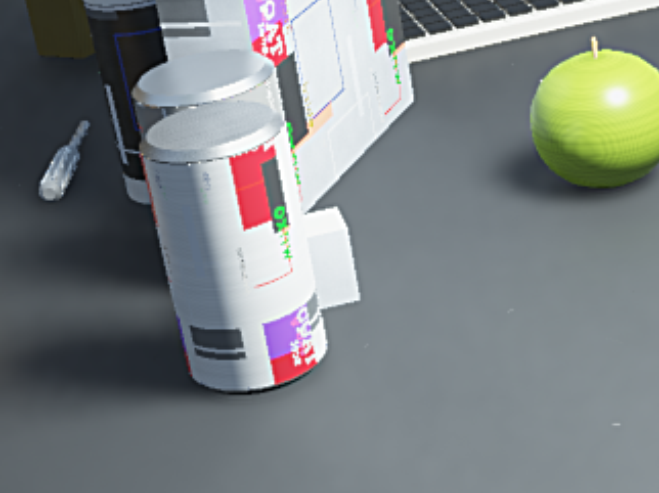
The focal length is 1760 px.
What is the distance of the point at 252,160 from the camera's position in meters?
0.76

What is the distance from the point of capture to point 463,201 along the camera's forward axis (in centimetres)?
96.4

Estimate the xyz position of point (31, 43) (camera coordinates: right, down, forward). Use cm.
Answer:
(-23.8, -16.2, 139.6)

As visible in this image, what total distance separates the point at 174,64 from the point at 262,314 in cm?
18.5

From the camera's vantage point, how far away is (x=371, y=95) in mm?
1063

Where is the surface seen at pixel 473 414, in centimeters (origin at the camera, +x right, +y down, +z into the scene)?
(6.2, 7.2, 75.5)

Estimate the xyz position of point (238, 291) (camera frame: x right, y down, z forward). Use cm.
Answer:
(-4.0, 2.0, 77.8)

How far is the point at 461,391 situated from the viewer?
30.48 inches

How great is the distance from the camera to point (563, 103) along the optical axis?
915 millimetres

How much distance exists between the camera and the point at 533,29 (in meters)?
1.20

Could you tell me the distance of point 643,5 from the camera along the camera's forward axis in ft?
3.96

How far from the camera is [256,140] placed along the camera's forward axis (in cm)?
75.9

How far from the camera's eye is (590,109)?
2.979ft
